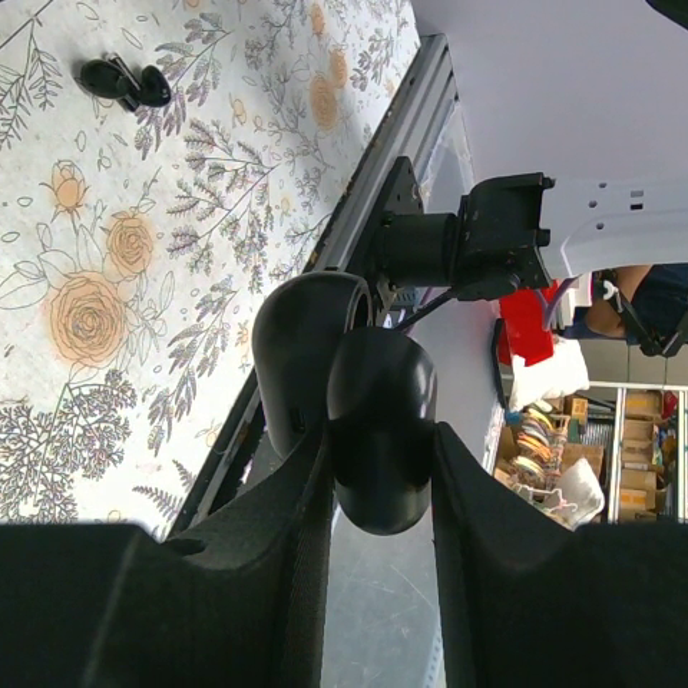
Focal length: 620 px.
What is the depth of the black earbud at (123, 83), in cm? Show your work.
Real size ≈ 4.0 cm
Edges: (81, 71), (171, 97)
Size in the image = √((171 − 81)² + (97 − 71)²) = 94 px
Depth = focal length × real size ÷ size in the image = 620 × 4.0 ÷ 94 = 26.4 cm
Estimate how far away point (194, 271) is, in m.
0.325
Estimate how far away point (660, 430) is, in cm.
416.2
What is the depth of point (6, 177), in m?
0.228
